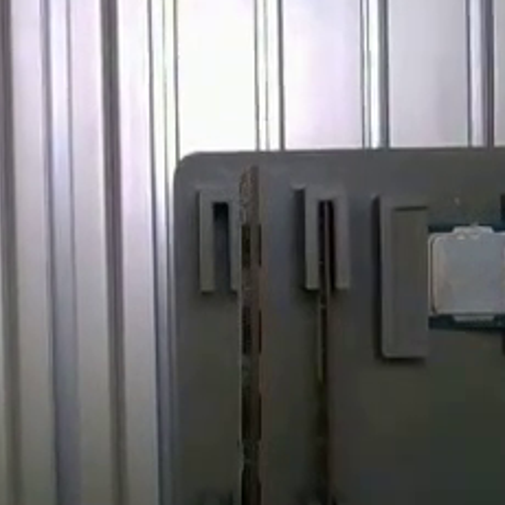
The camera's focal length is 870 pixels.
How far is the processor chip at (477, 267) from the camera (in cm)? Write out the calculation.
Physical size ≈ 3.6 cm
Endpoints: (477, 225), (477, 326)
Size in the image = 326 - 225 = 101 px
Depth = focal length * physical size / size in the image = 870 * 3.6 / 101 = 31.0 cm
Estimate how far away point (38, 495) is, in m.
0.32
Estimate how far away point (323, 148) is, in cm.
31.9
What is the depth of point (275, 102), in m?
0.32
